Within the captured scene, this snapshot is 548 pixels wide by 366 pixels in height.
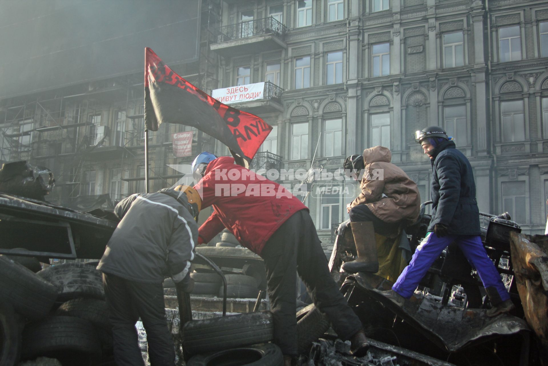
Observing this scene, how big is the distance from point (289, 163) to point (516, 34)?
504 inches

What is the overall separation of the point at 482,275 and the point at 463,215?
0.56 metres

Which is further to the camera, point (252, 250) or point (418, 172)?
point (418, 172)

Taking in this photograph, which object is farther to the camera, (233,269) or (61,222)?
(233,269)

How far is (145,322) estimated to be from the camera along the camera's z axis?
338cm

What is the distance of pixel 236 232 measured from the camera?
4129 mm

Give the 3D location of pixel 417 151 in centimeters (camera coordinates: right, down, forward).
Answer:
(696, -151, 2259)

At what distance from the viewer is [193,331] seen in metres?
3.72

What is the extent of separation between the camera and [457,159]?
4.54 metres

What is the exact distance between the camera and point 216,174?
398cm

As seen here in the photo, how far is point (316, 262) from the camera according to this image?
4.00 metres

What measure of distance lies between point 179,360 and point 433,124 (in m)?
21.1

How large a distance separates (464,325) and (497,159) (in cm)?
1961

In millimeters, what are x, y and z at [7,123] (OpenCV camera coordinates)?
(-22022, -4900, 38656)

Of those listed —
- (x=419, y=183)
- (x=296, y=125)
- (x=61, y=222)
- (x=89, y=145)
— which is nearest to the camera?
(x=61, y=222)

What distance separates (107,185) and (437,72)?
22287 mm

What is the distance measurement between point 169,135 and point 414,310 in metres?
27.5

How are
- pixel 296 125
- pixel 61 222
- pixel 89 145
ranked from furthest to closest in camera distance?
pixel 89 145, pixel 296 125, pixel 61 222

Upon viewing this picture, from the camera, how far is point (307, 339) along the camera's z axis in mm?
4082

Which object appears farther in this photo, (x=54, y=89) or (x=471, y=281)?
(x=54, y=89)

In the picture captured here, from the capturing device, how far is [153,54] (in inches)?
225

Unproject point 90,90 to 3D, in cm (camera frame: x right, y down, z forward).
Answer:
(-1325, -667, 3375)

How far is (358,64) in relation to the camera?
82.0ft
